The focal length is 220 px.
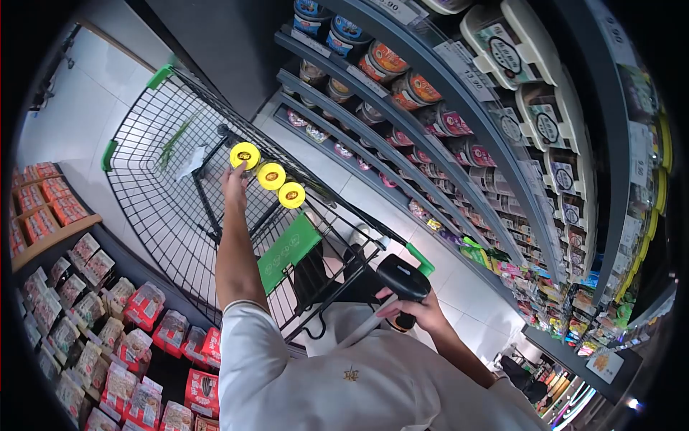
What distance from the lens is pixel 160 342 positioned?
2.392 ft

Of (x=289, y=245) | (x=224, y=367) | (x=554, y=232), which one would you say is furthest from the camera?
(x=289, y=245)

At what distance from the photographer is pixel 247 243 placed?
41.5 cm

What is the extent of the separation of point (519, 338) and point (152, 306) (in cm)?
574.5

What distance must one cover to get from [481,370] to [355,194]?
1.153 metres

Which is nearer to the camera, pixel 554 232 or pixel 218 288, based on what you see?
pixel 218 288

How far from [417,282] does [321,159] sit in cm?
107.4

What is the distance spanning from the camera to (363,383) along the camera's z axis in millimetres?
212

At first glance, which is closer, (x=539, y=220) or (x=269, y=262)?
(x=539, y=220)

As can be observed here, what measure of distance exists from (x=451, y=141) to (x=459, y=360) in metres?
0.497

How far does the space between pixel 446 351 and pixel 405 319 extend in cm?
11.6

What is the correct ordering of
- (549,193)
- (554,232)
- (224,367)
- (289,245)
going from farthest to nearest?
1. (289,245)
2. (554,232)
3. (549,193)
4. (224,367)

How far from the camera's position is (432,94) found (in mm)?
327

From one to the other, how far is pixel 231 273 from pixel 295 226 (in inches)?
14.30

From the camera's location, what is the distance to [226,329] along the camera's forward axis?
0.233m

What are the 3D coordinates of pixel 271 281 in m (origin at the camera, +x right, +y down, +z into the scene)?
(-0.217, 0.164, 0.596)

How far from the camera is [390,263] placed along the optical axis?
382 mm

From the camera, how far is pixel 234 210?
0.461 metres

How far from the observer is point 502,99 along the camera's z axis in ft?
0.744

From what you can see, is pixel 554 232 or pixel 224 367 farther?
pixel 554 232

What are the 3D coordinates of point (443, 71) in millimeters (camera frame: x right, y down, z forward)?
(125, -199, 216)

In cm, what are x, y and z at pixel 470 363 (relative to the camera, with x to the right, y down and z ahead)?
(24.9, 28.2, 32.6)

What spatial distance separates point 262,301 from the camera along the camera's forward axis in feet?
1.060
